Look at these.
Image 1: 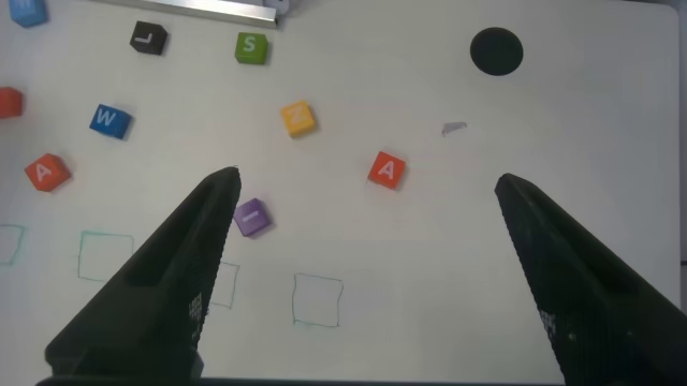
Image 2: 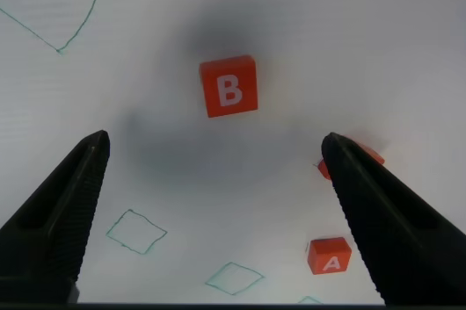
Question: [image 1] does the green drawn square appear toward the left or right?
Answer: left

